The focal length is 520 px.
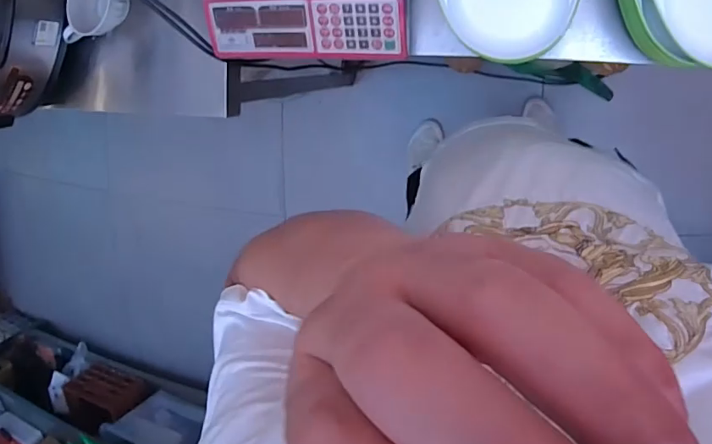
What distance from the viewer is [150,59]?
1056 millimetres

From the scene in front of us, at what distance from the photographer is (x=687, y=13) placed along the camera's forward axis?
1.471 ft

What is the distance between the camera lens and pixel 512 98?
1397mm

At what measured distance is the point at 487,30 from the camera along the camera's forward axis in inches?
21.76

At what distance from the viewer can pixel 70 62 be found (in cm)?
88.8

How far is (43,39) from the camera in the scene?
790 mm

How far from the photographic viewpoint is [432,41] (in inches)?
27.53

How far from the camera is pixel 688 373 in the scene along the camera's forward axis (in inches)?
8.04
